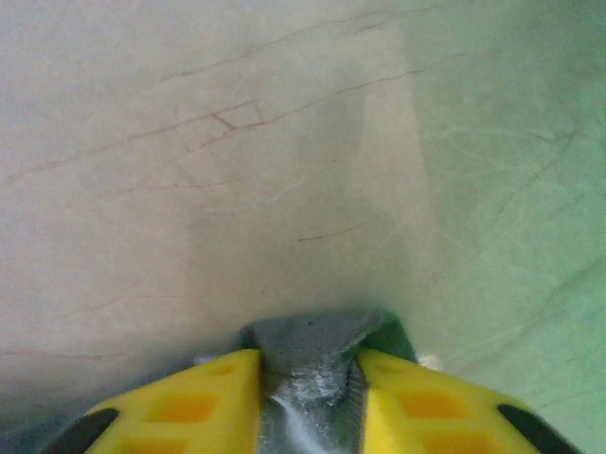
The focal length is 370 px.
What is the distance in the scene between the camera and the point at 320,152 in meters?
0.08

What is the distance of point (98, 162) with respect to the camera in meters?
0.08

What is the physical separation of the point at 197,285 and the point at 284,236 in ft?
0.08

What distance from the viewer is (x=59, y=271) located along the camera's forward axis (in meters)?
0.09

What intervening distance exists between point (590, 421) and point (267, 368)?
9.4 cm

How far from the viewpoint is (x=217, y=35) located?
7.4cm

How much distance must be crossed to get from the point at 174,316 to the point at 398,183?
6.2 centimetres

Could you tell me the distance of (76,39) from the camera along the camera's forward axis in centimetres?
7.3

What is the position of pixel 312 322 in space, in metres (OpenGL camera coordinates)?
(0.004, -0.023, -0.092)

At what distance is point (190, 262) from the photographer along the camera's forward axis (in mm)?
88

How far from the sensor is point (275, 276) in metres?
0.09

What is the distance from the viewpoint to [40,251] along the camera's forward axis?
8.6cm

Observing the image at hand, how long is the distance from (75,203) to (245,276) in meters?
0.04

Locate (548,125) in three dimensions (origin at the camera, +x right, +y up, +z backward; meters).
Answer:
(0.055, 0.022, -0.080)

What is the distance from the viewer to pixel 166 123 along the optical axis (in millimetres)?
78

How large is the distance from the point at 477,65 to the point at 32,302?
4.53 inches

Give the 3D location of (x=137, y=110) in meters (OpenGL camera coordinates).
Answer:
(-0.034, 0.025, -0.077)

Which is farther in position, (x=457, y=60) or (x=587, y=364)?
(x=587, y=364)

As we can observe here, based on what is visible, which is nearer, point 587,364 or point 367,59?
point 367,59

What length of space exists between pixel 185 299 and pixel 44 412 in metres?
0.05
